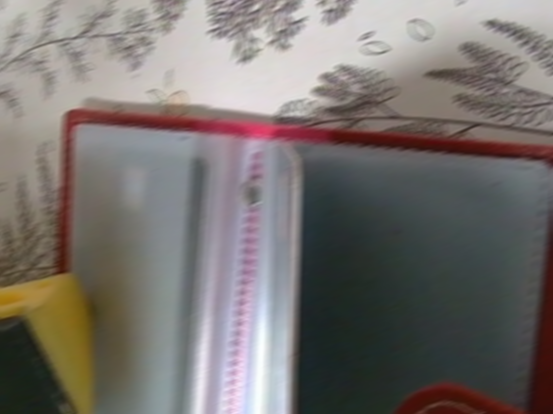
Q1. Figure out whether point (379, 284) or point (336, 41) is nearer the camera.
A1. point (379, 284)

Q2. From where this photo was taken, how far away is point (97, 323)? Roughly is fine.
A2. 168 millimeters

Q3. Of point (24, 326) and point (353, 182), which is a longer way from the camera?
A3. point (24, 326)

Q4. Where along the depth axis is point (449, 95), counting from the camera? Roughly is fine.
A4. 112 millimeters

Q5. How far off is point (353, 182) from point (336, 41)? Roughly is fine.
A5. 35 millimeters

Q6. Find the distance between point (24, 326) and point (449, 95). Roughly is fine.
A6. 101 millimeters

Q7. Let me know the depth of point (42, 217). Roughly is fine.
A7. 211 millimeters

